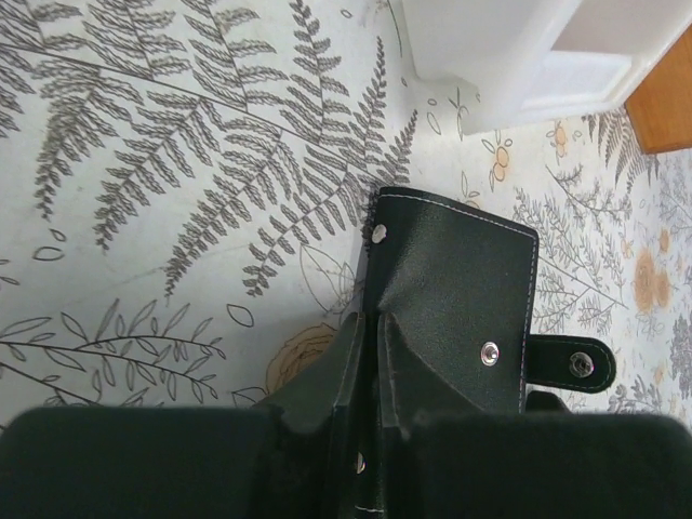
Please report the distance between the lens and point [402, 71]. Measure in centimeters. 16.8 centimeters
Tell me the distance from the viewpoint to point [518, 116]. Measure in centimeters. 15.6 centimeters
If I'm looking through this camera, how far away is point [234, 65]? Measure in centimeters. 12.8 centimeters
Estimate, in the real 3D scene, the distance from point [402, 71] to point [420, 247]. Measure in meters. 0.065 meters
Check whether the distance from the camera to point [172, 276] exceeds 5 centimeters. yes
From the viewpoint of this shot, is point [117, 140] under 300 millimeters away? yes
